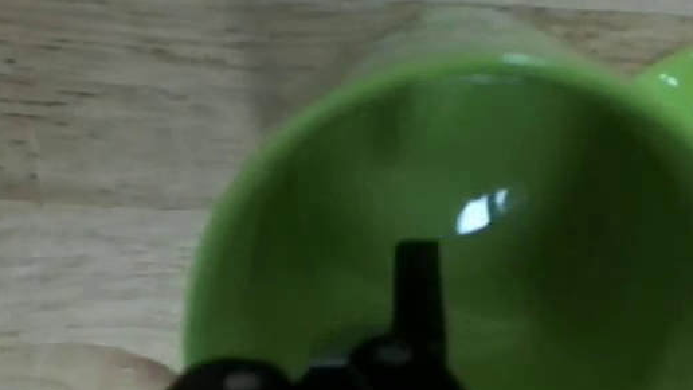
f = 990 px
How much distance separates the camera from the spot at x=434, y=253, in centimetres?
Depth: 15.8 centimetres.

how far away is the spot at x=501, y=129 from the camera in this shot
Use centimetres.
Maybe 22.2 centimetres.

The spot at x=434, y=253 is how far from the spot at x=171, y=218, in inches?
roughly 3.8 inches

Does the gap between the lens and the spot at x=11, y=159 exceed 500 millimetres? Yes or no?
no

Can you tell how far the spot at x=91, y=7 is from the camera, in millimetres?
About 224 millimetres from the camera.

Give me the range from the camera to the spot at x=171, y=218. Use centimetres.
Estimated at 23.6 centimetres.

